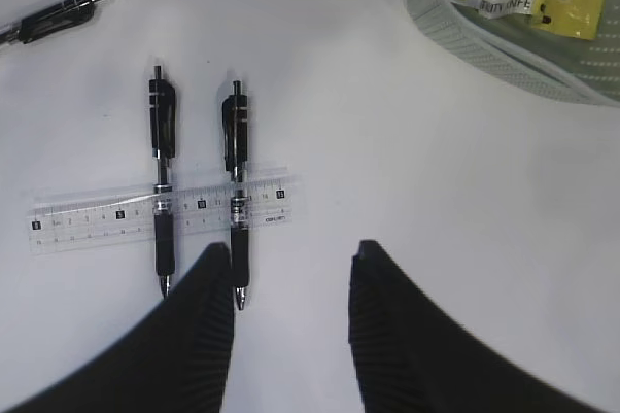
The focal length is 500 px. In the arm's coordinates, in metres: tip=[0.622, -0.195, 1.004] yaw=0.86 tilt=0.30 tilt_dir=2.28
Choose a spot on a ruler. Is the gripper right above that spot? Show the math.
Ruler: pixel (117, 218)
Going straight down, the gripper lands at: (268, 145)
Gap right in the picture: about -0.094 m
Gap up in the picture: about -0.044 m
Picture right, in the arm's axes = (cos(yaw), sin(yaw)) = (cos(0.86), sin(0.86)) = (0.652, 0.758)
Picture up, in the arm's axes = (-sin(yaw), cos(yaw)) = (-0.758, 0.652)
Move = gap right * picture right + gap up * picture up = -0.094 * (0.652, 0.758) + (-0.044) * (-0.758, 0.652) = (-0.028, -0.100) m
Target = tip + move = (0.622, -0.195) + (-0.028, -0.100) = (0.594, -0.295) m
Distance to move = sqrt((-0.028)^2 + (-0.100)^2) = 0.104 m
Lined up (within 0.02 m)? 0.104 >= 0.02, so no
